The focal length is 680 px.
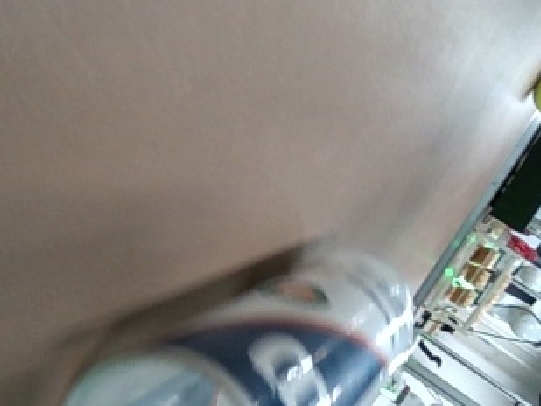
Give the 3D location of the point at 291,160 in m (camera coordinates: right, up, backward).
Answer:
(0.008, 0.015, -0.250)

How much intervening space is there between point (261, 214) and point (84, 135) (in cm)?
12.3

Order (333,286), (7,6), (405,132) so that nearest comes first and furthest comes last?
(7,6)
(333,286)
(405,132)

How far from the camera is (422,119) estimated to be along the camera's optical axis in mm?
412

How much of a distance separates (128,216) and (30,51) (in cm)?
6.3

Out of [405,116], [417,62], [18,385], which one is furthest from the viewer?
[405,116]

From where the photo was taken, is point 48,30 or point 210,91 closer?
point 48,30

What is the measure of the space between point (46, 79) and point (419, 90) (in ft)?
0.872

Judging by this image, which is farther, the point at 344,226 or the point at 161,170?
the point at 344,226

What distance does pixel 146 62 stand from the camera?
0.142 m

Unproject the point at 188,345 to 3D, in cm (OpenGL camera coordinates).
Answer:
(-2.3, -4.0, -19.0)

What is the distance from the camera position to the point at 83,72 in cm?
12.8

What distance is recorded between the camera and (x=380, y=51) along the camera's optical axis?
26.8 centimetres

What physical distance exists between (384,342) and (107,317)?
121mm

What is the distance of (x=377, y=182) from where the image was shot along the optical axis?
1.327 ft

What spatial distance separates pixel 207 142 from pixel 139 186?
26 mm

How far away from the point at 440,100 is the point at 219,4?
29.6cm

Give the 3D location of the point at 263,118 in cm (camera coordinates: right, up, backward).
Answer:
(-0.2, 2.5, -20.8)

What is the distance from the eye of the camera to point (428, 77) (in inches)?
14.22

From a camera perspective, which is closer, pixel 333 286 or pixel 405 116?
pixel 333 286

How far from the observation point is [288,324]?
218mm

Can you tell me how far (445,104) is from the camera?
1.459 feet

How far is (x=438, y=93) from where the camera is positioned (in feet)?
1.340
